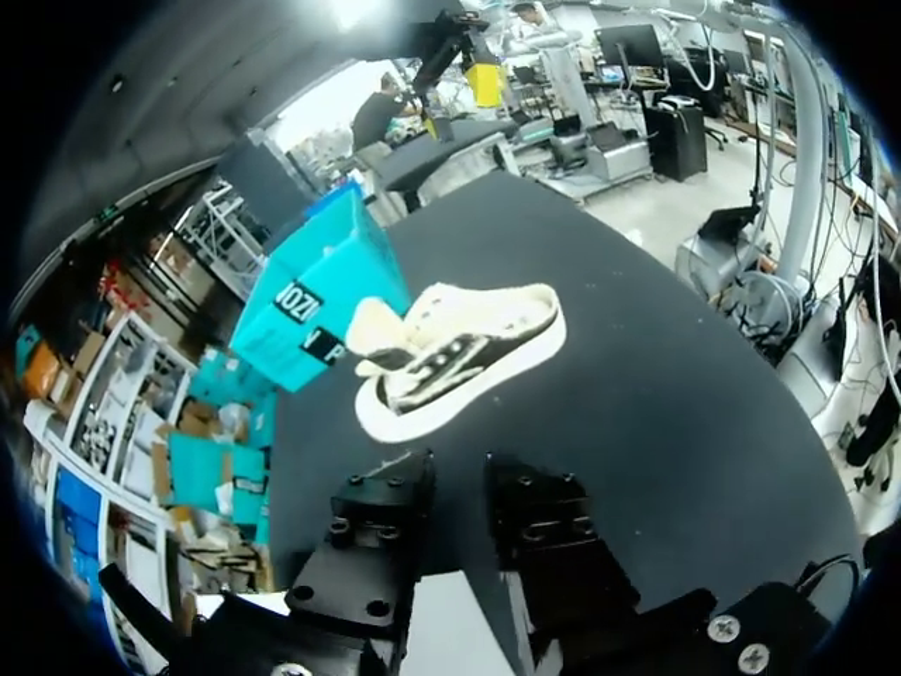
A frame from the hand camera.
**Looking at the picture, what's the actual width of the shoe? Use cm. Digits only.**
13.1

**What is the depth value of the shoe? Use cm. Digits only.**
25.9

**What does the shoe measure lengthwise? Use cm. Digits only.**
23.4

